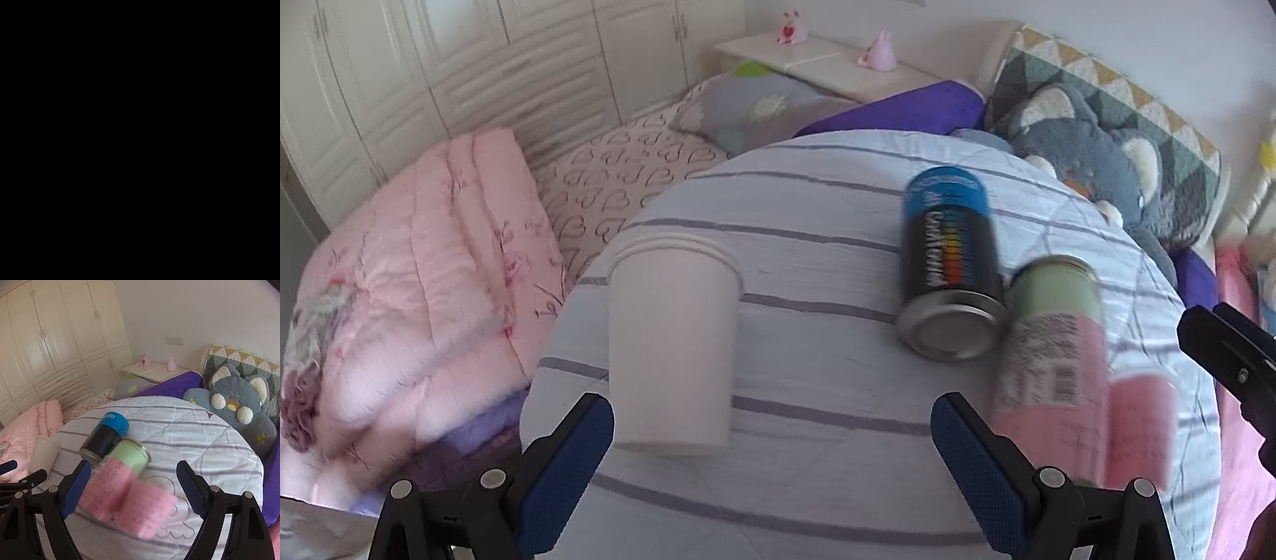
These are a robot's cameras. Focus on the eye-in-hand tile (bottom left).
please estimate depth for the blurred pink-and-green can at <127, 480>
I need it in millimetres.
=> I'd say 172 mm.
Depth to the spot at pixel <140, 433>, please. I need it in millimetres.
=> The camera is 306 mm from the spot at pixel <140, 433>.
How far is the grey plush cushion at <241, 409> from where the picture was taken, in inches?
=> Maybe 21.0 in.
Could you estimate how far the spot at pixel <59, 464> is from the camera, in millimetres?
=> Looks like 267 mm.
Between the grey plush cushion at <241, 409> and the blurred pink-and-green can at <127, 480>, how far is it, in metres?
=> Best guess: 0.665 m.
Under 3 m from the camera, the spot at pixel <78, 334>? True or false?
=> True.
